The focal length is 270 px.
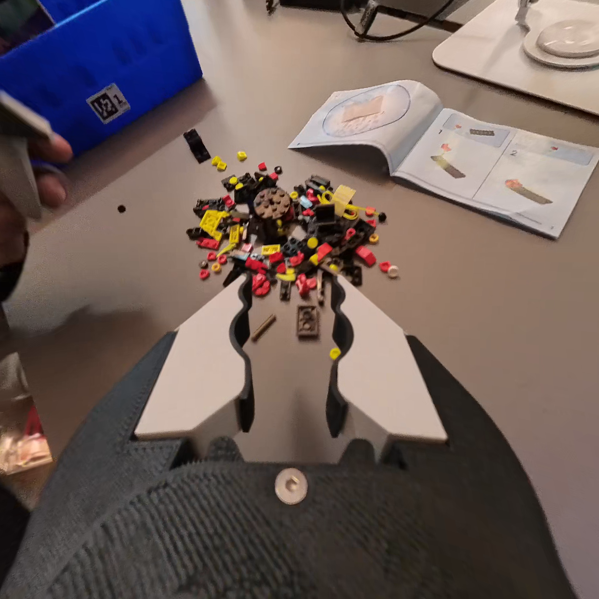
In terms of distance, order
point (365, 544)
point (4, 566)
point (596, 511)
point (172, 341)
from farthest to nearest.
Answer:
point (4, 566) → point (596, 511) → point (172, 341) → point (365, 544)

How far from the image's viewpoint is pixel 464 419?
6.7 cm

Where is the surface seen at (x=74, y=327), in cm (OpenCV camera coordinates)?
(-19.8, 2.5, 23.1)

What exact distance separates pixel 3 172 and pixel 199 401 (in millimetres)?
169

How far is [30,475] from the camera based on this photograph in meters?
0.211

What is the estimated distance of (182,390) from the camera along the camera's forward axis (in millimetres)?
71

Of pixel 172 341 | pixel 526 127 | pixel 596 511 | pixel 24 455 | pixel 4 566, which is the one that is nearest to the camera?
pixel 172 341

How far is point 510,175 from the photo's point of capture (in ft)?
0.768

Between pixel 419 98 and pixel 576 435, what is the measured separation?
28.9 cm

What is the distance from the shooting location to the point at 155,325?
0.726 ft

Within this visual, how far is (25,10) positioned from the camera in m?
0.289

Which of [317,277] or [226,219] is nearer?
[317,277]

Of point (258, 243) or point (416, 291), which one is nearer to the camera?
point (416, 291)

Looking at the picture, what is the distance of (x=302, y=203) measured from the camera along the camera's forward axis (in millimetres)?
243

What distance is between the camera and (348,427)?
7.3 centimetres

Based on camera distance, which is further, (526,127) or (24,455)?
(526,127)

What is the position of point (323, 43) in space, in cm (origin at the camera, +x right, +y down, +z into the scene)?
(3.1, -34.5, 36.6)

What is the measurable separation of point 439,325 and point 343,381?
0.144m

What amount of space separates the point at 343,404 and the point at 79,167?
0.431 metres

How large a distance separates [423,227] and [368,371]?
0.187m

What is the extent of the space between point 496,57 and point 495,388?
34.9 cm

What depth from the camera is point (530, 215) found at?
0.697ft

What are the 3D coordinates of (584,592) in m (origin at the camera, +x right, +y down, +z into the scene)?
(0.134, 0.138, 0.130)
